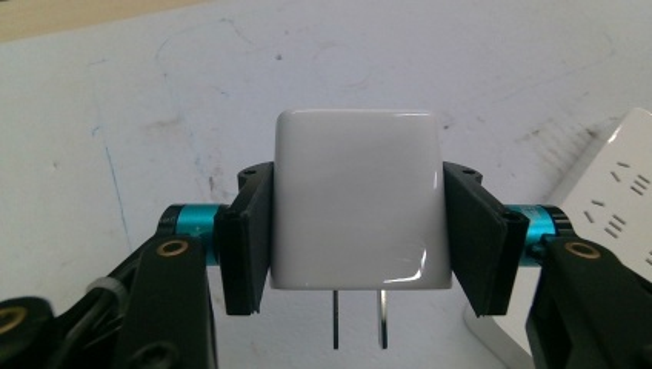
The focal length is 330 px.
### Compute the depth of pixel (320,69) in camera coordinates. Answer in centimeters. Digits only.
28.2

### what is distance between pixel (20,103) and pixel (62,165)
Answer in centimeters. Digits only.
6.8

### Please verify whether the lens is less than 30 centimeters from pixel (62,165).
yes

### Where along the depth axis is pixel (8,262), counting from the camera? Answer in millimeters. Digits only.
191

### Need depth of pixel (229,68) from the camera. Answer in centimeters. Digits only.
27.5

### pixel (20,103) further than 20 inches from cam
no

